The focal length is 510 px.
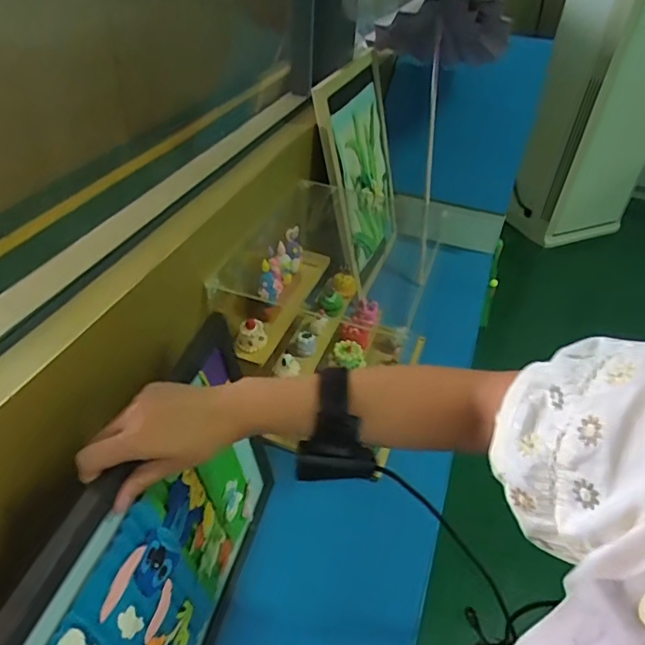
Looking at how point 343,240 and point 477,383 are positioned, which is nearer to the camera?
point 477,383

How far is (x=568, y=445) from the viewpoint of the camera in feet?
0.916

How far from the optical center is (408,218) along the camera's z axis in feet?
3.849

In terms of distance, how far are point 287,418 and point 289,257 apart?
398 mm

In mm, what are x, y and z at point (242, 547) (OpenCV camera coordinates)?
(-94, 265, 596)

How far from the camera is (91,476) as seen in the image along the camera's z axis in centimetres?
37.3

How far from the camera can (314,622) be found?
588mm

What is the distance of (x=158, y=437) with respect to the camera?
0.381 m

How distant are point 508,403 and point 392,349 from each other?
1.747 feet

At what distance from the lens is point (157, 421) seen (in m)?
0.387

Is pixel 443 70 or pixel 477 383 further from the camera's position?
pixel 443 70

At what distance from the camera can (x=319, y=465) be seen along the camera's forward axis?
0.439m

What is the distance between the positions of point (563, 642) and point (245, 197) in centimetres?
79.2

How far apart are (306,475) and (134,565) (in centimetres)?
15.4

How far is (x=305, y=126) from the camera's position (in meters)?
0.787

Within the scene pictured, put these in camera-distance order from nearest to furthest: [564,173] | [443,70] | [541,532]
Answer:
[541,532]
[443,70]
[564,173]

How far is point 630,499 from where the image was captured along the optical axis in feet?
0.797

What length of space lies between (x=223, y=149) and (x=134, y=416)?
495mm

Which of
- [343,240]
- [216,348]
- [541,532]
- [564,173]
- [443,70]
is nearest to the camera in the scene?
[541,532]

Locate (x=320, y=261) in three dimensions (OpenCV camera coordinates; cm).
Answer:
(-0.3, -10.3, 85.3)

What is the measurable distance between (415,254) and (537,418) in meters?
0.880

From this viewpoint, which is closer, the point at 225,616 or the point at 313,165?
the point at 225,616

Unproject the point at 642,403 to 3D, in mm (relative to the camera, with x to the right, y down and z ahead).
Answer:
(157, 40, 248)
